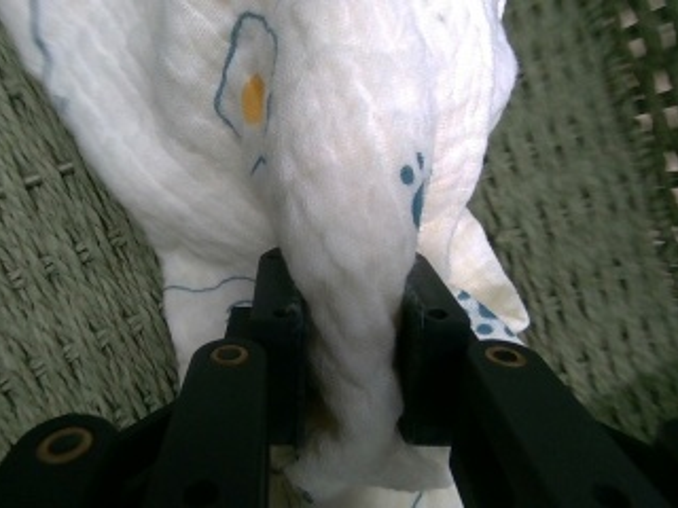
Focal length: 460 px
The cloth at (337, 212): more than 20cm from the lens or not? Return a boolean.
False
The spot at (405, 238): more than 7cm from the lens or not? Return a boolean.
True
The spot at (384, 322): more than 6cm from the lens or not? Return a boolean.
True
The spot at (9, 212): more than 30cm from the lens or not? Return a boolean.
False
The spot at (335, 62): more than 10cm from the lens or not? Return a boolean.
False
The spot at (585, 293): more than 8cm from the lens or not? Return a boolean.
True
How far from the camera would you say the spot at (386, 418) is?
The range from the camera to the spot at (386, 418) is 8.7cm.
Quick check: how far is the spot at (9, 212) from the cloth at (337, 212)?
The straight-line distance between the spot at (9, 212) and the cloth at (337, 212) is 10.6cm.
